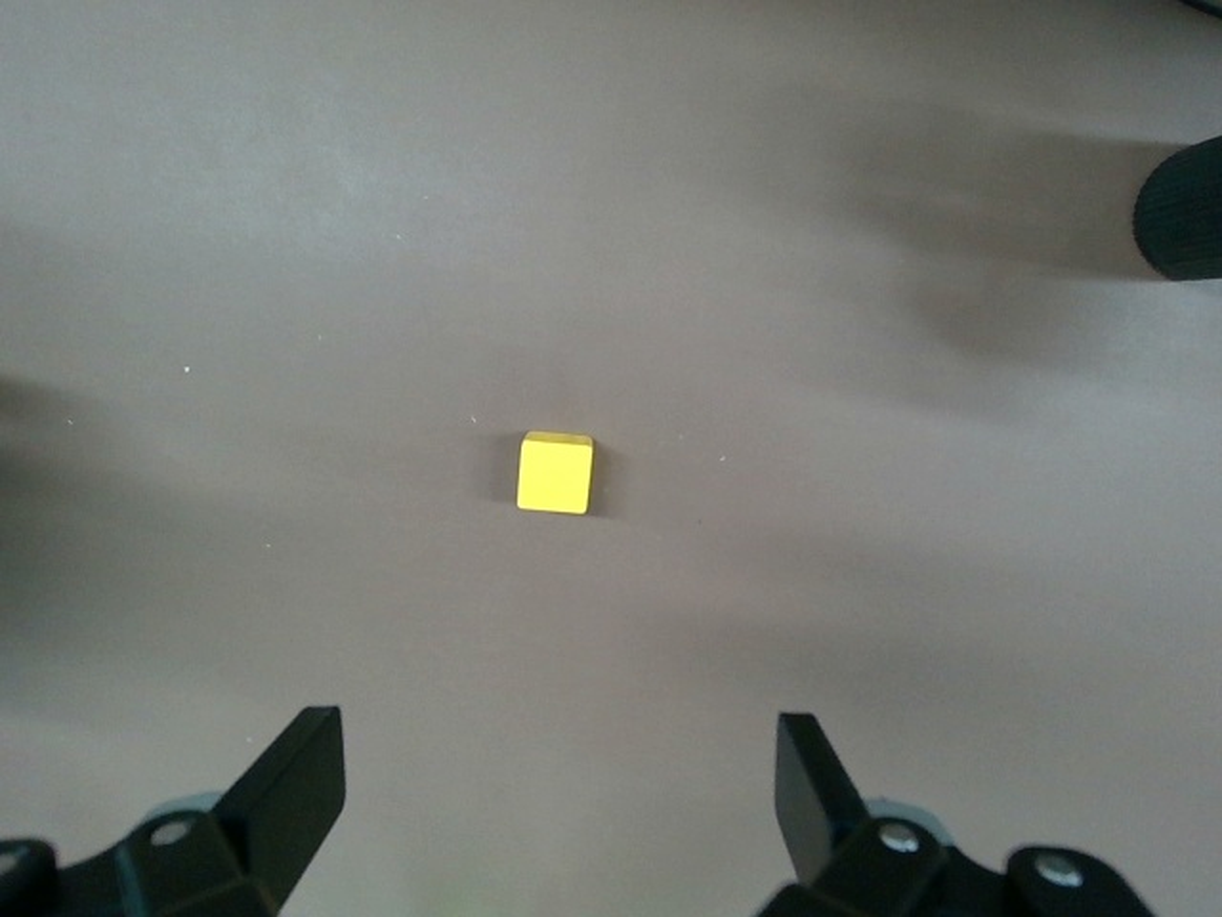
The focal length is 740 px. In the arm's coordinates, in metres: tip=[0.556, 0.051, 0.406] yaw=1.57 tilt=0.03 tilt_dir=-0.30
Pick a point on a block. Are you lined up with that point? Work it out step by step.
Block: pixel (554, 474)
Where the gripper would land: (601, 460)
Gap right in the image ~ -0.033 m
Gap up in the image ~ -0.003 m
Image right, in the arm's axes = (cos(yaw), sin(yaw)) = (cos(1.57), sin(1.57)) = (0.001, 1.000)
Image up, in the arm's axes = (-sin(yaw), cos(yaw)) = (-1.000, 0.001)
Move = gap right * image right + gap up * image up = -0.033 * (0.001, 1.000) + (-0.003) * (-1.000, 0.001) = (0.003, -0.033) m
Target = tip + move = (0.556, 0.051) + (0.003, -0.033) = (0.559, 0.018) m
Length of the move = sqrt(0.003**2 + (-0.033)**2) = 0.033 m
Lined up (within 0.02 m)? 0.033 >= 0.02, so no
